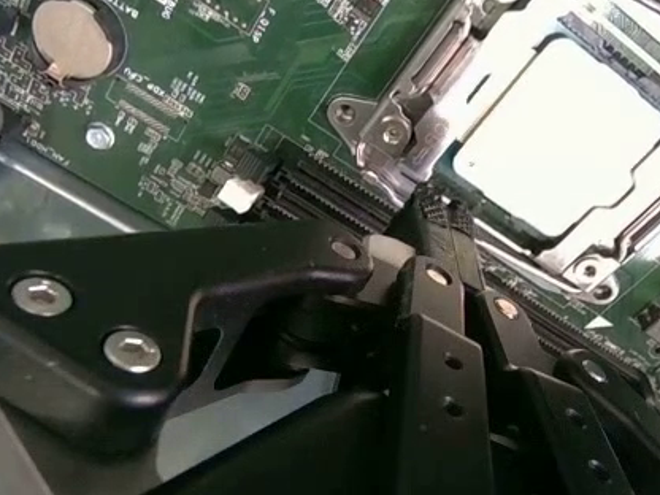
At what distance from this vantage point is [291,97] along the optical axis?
0.551ft

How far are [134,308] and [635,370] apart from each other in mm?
175

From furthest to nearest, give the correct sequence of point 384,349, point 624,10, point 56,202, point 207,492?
1. point 56,202
2. point 624,10
3. point 384,349
4. point 207,492

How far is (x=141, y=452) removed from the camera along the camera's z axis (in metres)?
0.07

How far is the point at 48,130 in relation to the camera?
18.4 cm

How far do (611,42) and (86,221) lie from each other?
147 millimetres

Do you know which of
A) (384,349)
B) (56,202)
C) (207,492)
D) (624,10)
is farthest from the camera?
(56,202)

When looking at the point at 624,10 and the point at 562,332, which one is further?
the point at 562,332

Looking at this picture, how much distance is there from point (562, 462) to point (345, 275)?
0.05 m

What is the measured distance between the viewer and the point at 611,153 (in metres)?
0.15

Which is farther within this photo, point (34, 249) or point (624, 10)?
point (624, 10)

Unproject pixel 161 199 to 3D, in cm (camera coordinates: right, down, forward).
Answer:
(-4.9, -1.4, 19.1)

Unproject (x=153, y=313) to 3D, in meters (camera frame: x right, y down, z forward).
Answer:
(-0.021, 0.008, 0.078)

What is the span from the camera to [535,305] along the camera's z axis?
7.49 inches

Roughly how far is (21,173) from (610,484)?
16.8 centimetres

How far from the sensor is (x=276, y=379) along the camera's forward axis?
10.9 cm

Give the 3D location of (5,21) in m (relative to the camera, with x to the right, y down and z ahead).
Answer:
(-0.080, -0.056, 0.165)

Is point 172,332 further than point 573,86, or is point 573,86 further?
point 573,86

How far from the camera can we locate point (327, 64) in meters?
0.16

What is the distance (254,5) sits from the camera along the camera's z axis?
0.16 meters

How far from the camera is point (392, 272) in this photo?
0.403 feet

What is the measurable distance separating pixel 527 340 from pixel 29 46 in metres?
0.15

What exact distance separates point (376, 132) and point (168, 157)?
61 mm
